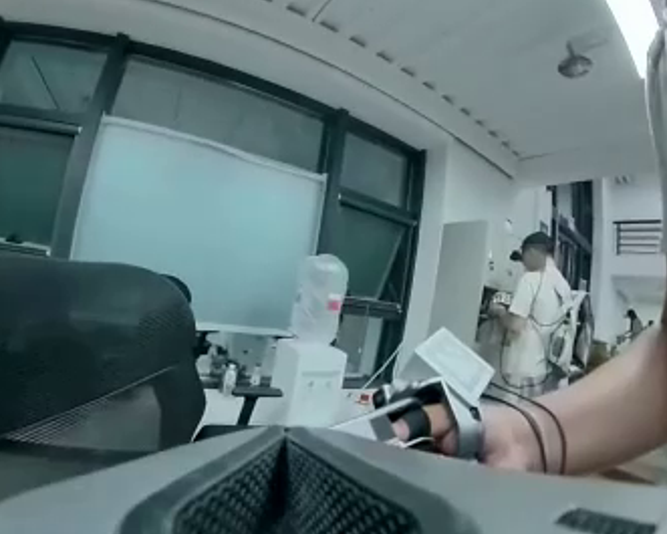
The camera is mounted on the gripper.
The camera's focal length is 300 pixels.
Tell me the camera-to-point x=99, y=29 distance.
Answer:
4.4 ft or so.
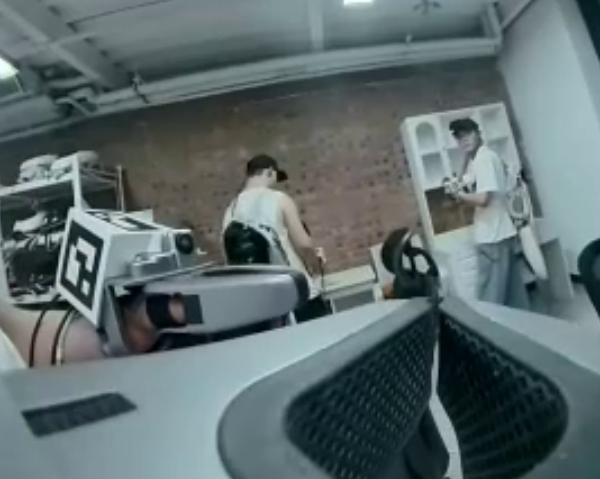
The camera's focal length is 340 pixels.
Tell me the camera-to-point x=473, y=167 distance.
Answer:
6.6 ft or so.
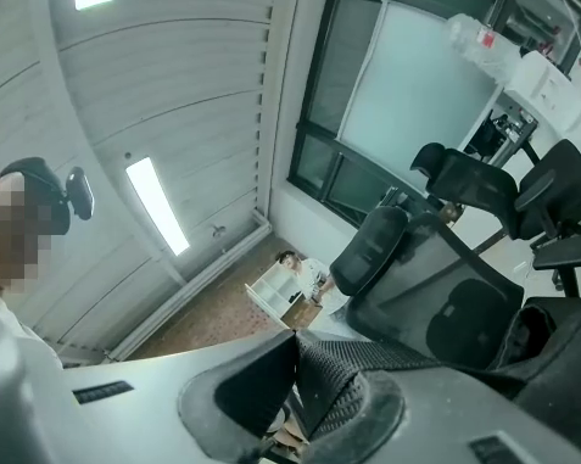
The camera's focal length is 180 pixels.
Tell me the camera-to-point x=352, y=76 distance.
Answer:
5.5 ft or so.
